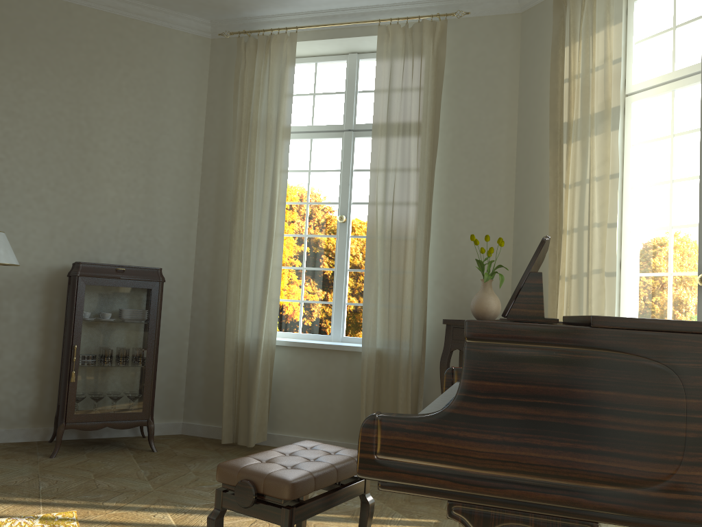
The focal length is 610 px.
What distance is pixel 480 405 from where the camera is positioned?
1.42 meters

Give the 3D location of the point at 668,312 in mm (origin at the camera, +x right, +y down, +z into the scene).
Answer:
(1951, 302, 3741)

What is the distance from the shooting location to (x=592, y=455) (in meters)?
1.34

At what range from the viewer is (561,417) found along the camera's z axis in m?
1.37

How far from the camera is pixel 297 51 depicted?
5416 millimetres

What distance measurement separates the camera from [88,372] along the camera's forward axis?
4.38 meters

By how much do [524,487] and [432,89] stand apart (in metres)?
3.79

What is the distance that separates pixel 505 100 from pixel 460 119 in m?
0.36

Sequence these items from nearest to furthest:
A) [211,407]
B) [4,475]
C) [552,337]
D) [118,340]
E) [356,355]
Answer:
[552,337] < [4,475] < [118,340] < [356,355] < [211,407]

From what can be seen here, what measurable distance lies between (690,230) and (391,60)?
2.49 m

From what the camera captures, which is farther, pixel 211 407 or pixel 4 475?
pixel 211 407

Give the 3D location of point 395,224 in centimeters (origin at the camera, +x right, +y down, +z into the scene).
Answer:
(34, -30, 464)

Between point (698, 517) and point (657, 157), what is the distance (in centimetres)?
314

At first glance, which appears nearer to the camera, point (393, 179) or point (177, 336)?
point (393, 179)

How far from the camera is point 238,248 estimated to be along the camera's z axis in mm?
5012

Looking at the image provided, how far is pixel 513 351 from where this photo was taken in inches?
55.6

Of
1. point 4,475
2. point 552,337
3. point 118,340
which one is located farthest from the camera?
point 118,340

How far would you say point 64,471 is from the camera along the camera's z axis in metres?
3.94

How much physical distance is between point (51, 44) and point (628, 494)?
5138 millimetres

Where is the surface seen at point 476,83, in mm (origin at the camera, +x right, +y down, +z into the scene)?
(973, -1400, 4729)

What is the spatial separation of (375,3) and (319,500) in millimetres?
3968

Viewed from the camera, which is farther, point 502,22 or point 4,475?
point 502,22

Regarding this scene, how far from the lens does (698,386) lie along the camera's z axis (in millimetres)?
1302
